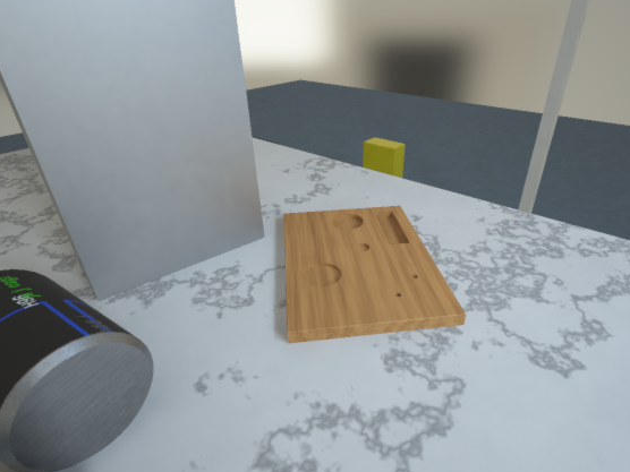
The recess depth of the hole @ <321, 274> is 0.4 centimeters.
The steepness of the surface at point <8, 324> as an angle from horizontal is 7 degrees.
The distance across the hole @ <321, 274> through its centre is 3.5 centimeters.
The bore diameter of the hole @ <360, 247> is 1.7 centimeters.
